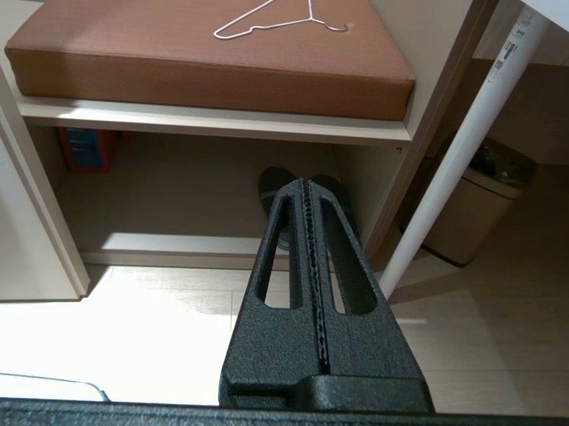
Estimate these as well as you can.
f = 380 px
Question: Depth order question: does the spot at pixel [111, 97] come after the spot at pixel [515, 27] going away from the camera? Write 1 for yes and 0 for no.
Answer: 1

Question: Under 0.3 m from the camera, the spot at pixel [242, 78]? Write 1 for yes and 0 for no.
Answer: 0

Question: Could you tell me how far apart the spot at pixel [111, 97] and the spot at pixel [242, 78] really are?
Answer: about 0.230 m

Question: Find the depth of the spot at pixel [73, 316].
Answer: about 0.805 m

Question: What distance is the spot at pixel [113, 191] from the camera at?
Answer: about 0.979 m

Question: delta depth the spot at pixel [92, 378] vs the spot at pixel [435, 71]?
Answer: about 0.124 m

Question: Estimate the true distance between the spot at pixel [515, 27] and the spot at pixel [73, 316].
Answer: about 0.933 m

